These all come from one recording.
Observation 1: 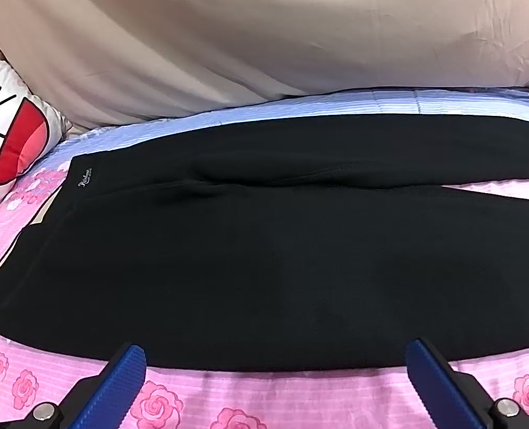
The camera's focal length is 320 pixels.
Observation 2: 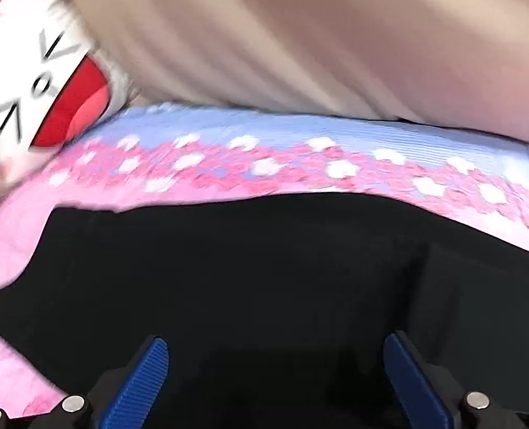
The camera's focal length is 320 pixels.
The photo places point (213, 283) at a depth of 21.4 centimetres.
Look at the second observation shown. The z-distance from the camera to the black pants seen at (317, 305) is 19.7 centimetres.
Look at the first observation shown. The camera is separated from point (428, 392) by 8.1 centimetres.
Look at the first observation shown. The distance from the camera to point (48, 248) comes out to 27.7 centimetres.
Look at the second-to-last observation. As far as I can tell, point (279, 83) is 46.2 centimetres from the camera.
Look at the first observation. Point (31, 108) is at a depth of 48.0 centimetres.
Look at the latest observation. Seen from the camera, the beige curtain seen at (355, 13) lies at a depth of 28.3 centimetres.
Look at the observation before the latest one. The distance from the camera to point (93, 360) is 19.4 centimetres.
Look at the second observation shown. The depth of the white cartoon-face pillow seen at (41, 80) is 36.8 centimetres.
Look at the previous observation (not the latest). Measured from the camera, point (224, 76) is 46.0 centimetres away.
